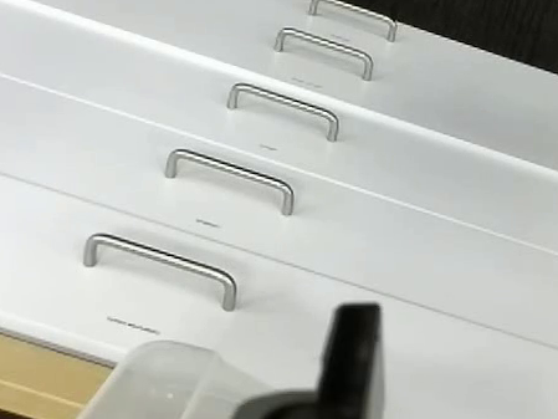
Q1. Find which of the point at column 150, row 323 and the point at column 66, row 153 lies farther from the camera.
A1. It's the point at column 66, row 153.

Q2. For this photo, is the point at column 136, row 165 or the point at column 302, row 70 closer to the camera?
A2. The point at column 136, row 165, it seems.

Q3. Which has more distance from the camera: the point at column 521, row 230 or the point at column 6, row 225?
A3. the point at column 521, row 230

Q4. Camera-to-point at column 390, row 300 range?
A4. 70.6 centimetres, roughly.

